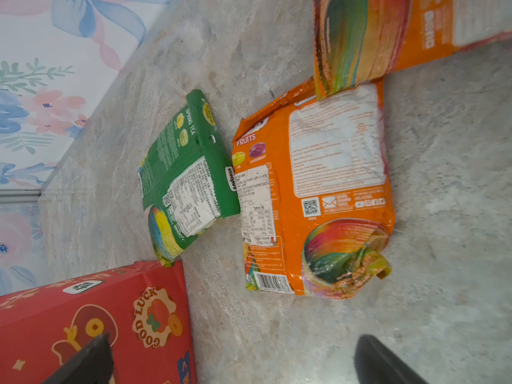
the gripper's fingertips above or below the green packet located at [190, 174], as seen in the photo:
below
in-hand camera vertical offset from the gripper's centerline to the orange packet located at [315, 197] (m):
up: 0.015
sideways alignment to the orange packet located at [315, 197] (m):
right: 0.056
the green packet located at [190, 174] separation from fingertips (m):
0.182
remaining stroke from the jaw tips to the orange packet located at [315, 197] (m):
0.092
